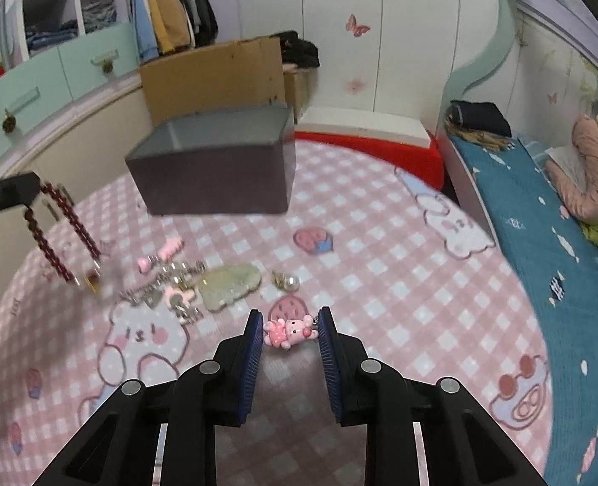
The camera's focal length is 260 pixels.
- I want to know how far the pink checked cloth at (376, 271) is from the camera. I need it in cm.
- It's roughly 17.8 cm from the lens.
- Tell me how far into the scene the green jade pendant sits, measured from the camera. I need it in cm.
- 16.4 cm, roughly.
